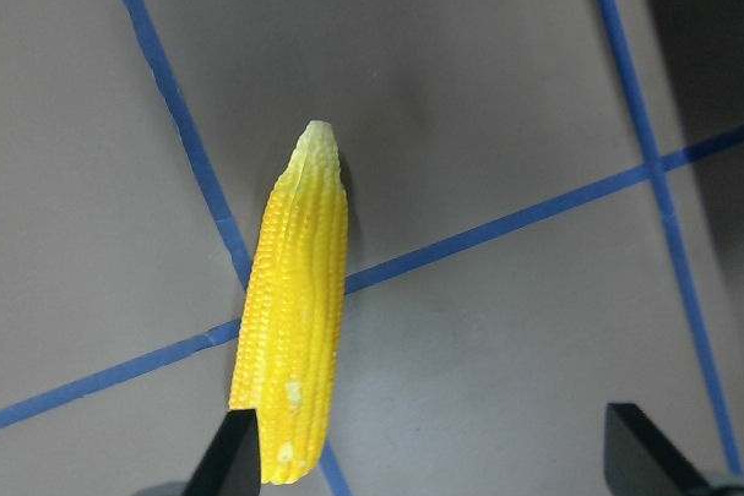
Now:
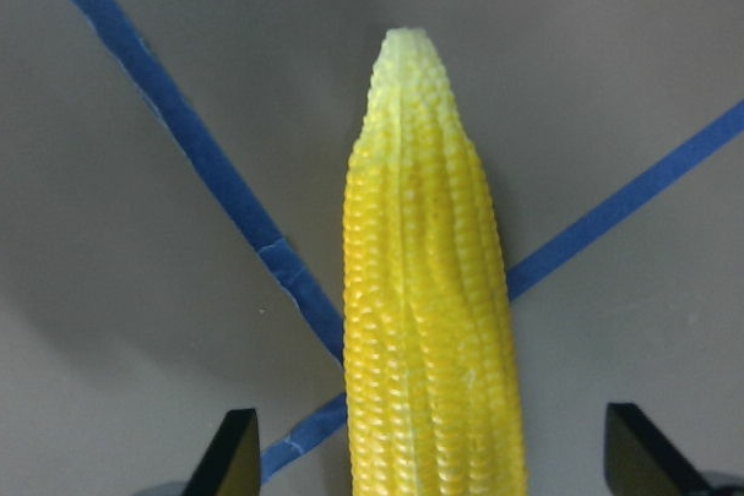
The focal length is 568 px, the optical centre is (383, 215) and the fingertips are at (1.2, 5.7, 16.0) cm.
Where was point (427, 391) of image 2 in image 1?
[279, 316]
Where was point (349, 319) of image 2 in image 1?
[252, 270]
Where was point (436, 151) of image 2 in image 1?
[317, 192]
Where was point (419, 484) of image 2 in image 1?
[264, 365]
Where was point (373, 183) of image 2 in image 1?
[280, 200]
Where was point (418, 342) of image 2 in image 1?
[281, 289]
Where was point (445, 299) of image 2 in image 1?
[300, 270]
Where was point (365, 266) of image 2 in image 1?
[266, 243]
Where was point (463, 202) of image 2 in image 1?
[324, 223]
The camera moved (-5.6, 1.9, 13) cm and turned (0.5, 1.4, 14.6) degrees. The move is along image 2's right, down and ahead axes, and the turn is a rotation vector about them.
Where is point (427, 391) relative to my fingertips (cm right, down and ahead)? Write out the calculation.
Match in image 1: (279, 316)
Lens distortion: small
Without the rotation = (279, 316) rotated by (-0.5, -1.4, -14.6) degrees = (294, 346)
Shift in x = 294 - 427 = -133 px
Pixels from centre = 294 - 383 = -89 px
Depth = (focal length * move right - pixels from centre * move ahead) / shift = (568 * (-5.6) - (-89) * 13) / (-133) = (-3180.8 - (-1157)) / (-133) = -2023.8 / (-133) = 15.2 cm
Right of the camera = (x - centre x) * depth / focal length = (427 - 383) * 15.2 / 568 = 1.2 cm
Down from the camera = (y - centre y) * depth / focal length = (391 - 215) * 15.2 / 568 = 4.7 cm
From the fingertips = (right, down, depth) - fingertips = (1.2, 4.7, 15.2) - (1.2, 5.7, 16.0) = (0.0, -1.0, -0.8) cm
Between the fingers? maybe
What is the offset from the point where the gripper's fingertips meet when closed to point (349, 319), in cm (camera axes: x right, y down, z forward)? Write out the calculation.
Match in image 1: (252, 270)
Lens distortion: small
Without the rotation = (252, 270) rotated by (-0.5, -1.4, -14.6) degrees = (256, 309)
Shift in x = 256 - 349 = -93 px
Pixels from centre = 256 - 383 = -127 px
Depth = (focal length * move right - pixels from centre * move ahead) / shift = (568 * (-5.6) - (-127) * 13) / (-93) = (-3180.8 - (-1651)) / (-93) = -1529.8 / (-93) = 16.4 cm
Right of the camera = (x - centre x) * depth / focal length = (349 - 383) * 16.4 / 568 = -1.0 cm
Down from the camera = (y - centre y) * depth / focal length = (319 - 215) * 16.4 / 568 = 3.0 cm
From the fingertips = (right, down, depth) - fingertips = (-1.0, 3.0, 16.4) - (1.2, 5.7, 16.0) = (-2.2, -2.7, 0.4) cm
Between the fingers? no
